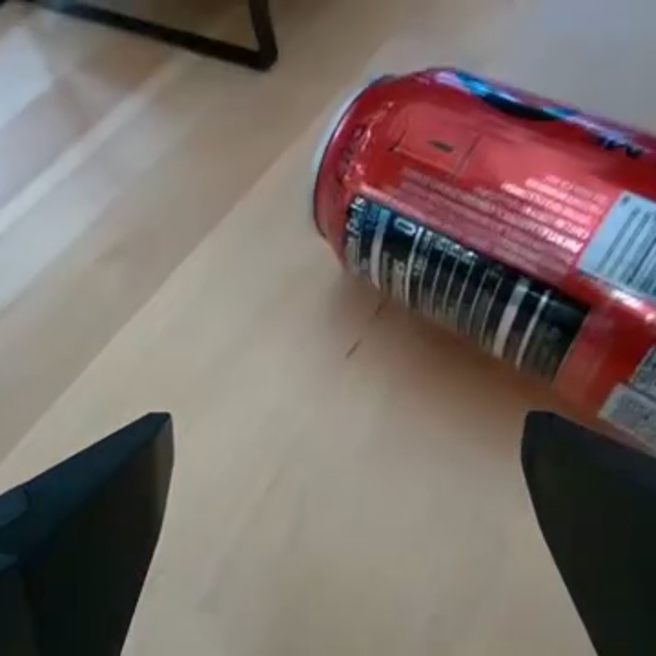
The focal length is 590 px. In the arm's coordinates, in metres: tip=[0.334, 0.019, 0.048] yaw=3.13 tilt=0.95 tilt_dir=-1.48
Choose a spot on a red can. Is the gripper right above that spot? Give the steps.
Red can: at (631, 263)
Where the gripper would land: (356, 527)
Gap right in the image ≈ 0.062 m
Gap up in the image ≈ 0.035 m
Image right, in the arm's axes = (cos(yaw), sin(yaw)) = (cos(3.13), sin(3.13)) = (-1.000, 0.012)
Image up, in the arm's axes = (-sin(yaw), cos(yaw)) = (-0.012, -1.000)
Move = gap right · image right + gap up · image up = 0.062 · (-1.000, 0.012) + 0.035 · (-0.012, -1.000) = (-0.062, -0.034) m
New position = tip + move = (0.334, 0.019) + (-0.062, -0.034) = (0.272, -0.015) m
Distance to move = √((-0.062)² + (-0.034)²) = 0.071 m
Lined up (within 0.02 m)? 0.071 ≥ 0.02, so no
